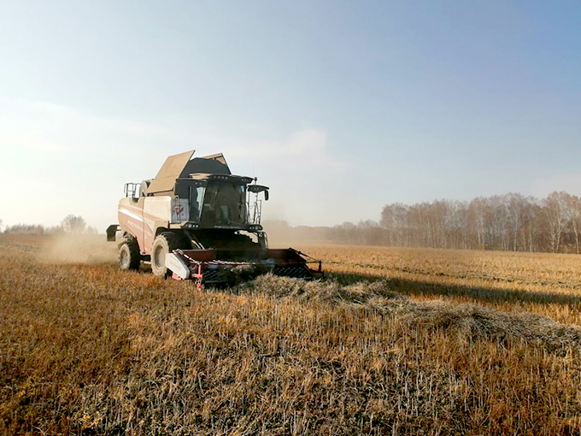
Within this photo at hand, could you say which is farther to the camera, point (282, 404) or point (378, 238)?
point (378, 238)

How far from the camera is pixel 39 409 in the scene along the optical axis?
3.19 m

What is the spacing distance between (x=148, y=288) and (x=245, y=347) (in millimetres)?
4657

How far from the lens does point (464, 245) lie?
5328 cm

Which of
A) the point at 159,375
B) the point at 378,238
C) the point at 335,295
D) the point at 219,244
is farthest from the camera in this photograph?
the point at 378,238

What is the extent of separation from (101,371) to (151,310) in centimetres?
244

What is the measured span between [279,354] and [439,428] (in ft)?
6.16

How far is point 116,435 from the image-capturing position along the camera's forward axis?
2.97 meters

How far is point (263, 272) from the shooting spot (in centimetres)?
925

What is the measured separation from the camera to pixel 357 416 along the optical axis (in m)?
3.23

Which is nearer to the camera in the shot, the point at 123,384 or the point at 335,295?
the point at 123,384

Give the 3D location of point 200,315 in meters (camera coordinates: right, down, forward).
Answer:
(-1.37, 1.48, 5.96)

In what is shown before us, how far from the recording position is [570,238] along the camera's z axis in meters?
41.7

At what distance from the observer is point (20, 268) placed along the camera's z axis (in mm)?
11531

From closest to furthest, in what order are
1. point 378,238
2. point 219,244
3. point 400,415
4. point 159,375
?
point 400,415
point 159,375
point 219,244
point 378,238

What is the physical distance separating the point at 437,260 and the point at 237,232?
1301 centimetres

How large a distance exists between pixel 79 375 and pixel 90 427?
871mm

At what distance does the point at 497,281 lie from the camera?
12591 millimetres

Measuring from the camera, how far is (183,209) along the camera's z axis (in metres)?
10.3

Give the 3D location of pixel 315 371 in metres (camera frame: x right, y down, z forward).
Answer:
(0.25, 1.53, 3.92)

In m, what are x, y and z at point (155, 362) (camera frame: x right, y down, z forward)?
(-1.40, 1.50, 4.06)

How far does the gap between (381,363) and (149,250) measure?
8996mm

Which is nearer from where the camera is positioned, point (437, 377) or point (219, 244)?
point (437, 377)
